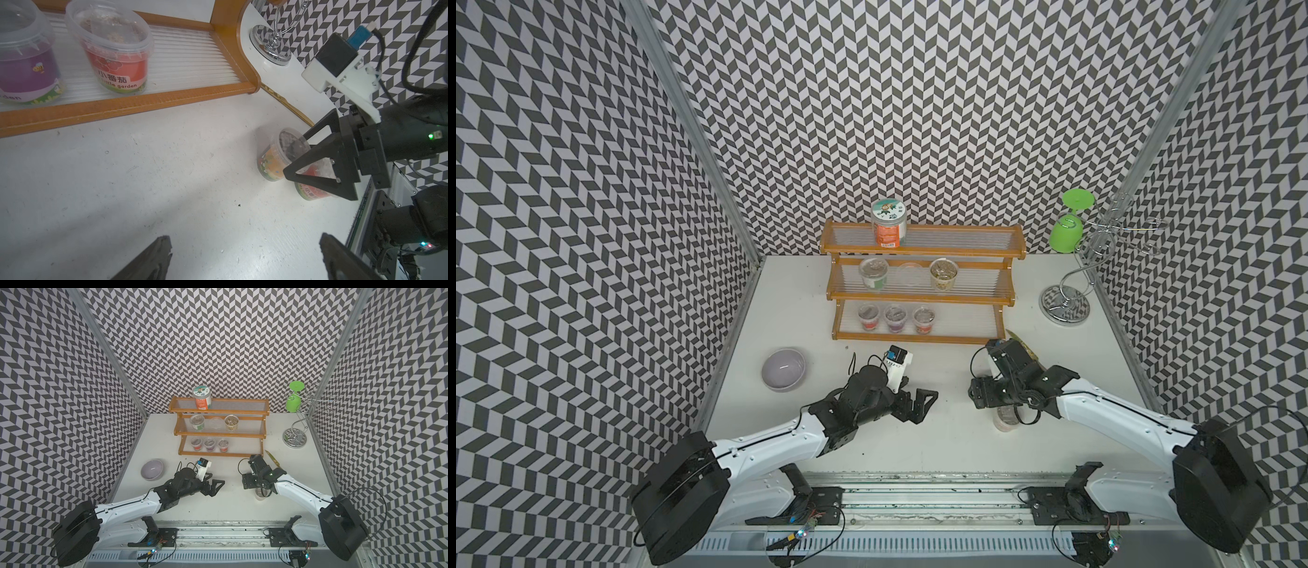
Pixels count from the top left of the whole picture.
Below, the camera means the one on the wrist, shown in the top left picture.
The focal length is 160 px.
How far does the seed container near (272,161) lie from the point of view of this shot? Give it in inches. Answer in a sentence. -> The depth is 9.4 in.
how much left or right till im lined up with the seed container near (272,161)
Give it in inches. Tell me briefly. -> Should be 2.1 in to the right.
